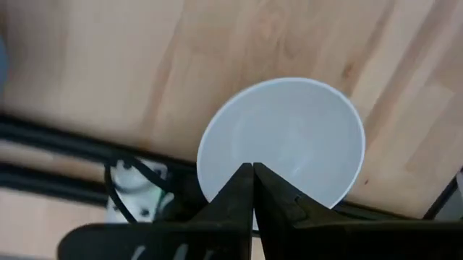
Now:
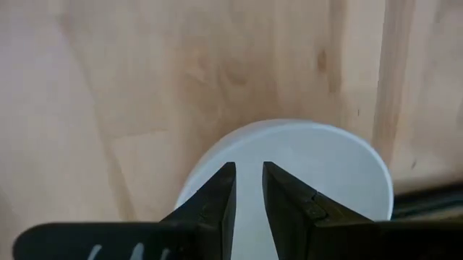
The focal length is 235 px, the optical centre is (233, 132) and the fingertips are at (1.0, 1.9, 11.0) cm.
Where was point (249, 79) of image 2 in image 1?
[296, 57]
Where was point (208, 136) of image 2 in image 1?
[246, 80]
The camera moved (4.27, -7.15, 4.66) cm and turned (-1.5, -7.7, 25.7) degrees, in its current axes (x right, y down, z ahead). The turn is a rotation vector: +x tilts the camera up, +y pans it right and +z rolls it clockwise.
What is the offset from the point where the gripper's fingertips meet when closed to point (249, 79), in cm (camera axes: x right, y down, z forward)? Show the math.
Match in image 1: (296, 57)
Lens distortion: small
With the camera's turn undone = (296, 57) rotated by (1.5, 7.7, -25.7) degrees = (288, 19)
Shift in y = 19 - 79 = -60 px
Pixels from centre = 19 - 132 = -113 px
Depth = (focal length · move down - pixels from centre · move ahead) / shift = (235 · (-7.15) - (-113) · 4.66) / (-60) = (-1680.25 - (-526.58)) / (-60) = -1153.67 / (-60) = 19.2 cm
Right of the camera = (x - centre x) · depth / focal length = (249 - 233) · 19.2 / 235 = 1.3 cm
Down from the camera = (y - centre y) · depth / focal length = (79 - 132) · 19.2 / 235 = -4.3 cm
Offset = (right, down, depth) - fingertips = (1.3, -4.3, 19.2) - (1.0, 1.9, 11.0) = (0.3, -6.2, 8.2) cm
Between the fingers? no
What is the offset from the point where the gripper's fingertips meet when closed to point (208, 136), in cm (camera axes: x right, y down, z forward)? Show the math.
Match in image 1: (246, 80)
Lens distortion: small
With the camera's turn undone = (246, 80) rotated by (1.5, 7.7, -25.7) degrees = (251, 66)
Shift in y = 66 - 136 = -70 px
Pixels from centre = 66 - 132 = -66 px
Depth = (focal length · move down - pixels from centre · move ahead) / shift = (235 · (-7.15) - (-66) · 4.66) / (-70) = (-1680.25 - (-307.56)) / (-70) = -1372.69 / (-70) = 19.6 cm
Right of the camera = (x - centre x) · depth / focal length = (208 - 233) · 19.6 / 235 = -2.1 cm
Down from the camera = (y - centre y) · depth / focal length = (136 - 132) · 19.6 / 235 = 0.3 cm
Offset = (right, down, depth) - fingertips = (-2.1, 0.3, 19.6) - (1.0, 1.9, 11.0) = (-3.1, -1.6, 8.6) cm
Between the fingers? no
